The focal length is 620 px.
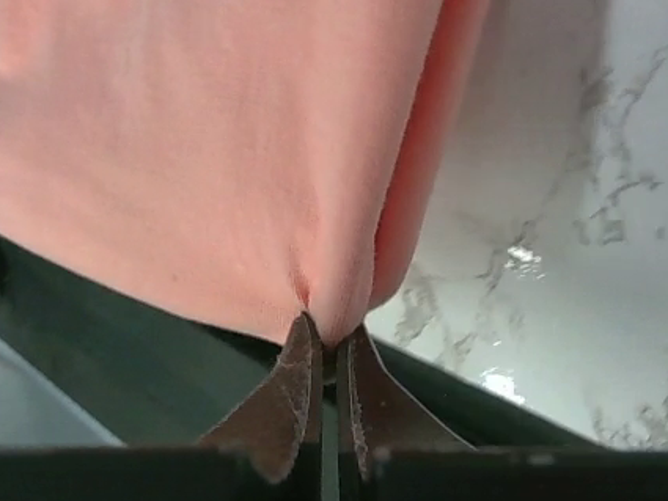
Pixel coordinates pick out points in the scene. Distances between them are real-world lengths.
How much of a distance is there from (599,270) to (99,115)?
15.7 cm

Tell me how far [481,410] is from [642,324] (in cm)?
6.1

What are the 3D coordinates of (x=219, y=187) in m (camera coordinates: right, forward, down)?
(-0.031, 0.168, -0.017)

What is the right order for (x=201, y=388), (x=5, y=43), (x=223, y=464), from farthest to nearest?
(x=201, y=388) > (x=5, y=43) > (x=223, y=464)

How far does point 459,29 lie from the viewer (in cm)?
13.1

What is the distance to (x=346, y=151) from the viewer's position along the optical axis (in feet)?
0.45

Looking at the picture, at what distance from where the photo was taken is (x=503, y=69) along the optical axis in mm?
150

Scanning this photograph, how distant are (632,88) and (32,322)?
14.99 inches

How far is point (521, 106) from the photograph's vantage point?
0.492ft

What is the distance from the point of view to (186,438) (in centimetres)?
31.2

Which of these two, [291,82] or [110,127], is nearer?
[291,82]

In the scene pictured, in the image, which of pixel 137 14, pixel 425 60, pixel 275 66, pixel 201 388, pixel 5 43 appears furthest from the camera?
pixel 201 388

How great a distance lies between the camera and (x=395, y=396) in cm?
9.5

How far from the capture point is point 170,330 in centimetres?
29.2

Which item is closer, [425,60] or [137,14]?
[425,60]

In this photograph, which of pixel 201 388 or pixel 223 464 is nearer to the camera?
pixel 223 464

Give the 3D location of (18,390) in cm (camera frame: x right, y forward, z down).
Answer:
(-23.8, 46.3, 10.5)

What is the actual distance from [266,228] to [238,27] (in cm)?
5.4

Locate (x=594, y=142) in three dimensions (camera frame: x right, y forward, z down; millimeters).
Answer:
(61, 141, -25)

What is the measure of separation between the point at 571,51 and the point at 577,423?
0.324 feet

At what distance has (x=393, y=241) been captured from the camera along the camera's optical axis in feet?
0.45

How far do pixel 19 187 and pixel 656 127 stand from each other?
0.20m

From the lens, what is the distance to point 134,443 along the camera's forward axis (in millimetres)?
356
